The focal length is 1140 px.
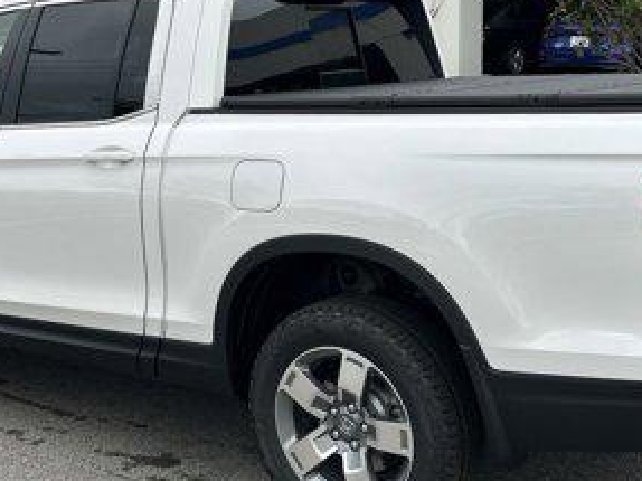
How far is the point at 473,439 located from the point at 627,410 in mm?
540

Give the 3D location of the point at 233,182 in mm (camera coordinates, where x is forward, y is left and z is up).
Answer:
(3647, 282, 188)

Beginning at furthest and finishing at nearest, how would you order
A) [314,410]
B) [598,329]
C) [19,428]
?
[19,428] > [314,410] > [598,329]

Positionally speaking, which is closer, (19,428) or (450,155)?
(450,155)

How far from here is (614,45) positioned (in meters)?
11.0

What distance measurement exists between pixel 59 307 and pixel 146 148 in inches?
29.8

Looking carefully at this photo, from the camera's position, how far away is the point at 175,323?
3.90m

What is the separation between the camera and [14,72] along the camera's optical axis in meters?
4.43

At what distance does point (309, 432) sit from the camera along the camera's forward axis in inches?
146

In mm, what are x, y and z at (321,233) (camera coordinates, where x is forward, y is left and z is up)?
(3466, 1, 22)

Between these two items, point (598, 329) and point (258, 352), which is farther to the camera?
point (258, 352)

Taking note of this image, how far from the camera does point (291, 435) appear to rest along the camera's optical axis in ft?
12.2

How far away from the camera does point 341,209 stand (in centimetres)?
342

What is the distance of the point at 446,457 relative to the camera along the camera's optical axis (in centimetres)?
340

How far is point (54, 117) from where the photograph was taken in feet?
14.0

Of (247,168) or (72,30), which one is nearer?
(247,168)

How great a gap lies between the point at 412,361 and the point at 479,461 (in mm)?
440

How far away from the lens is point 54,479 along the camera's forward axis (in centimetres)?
414

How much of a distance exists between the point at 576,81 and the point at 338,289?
108 centimetres

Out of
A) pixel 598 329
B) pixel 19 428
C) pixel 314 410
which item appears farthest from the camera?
pixel 19 428

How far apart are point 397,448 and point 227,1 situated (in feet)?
5.34

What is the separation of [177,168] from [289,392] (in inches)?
32.4

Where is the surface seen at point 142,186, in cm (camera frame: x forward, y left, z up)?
(388, 62, 18)
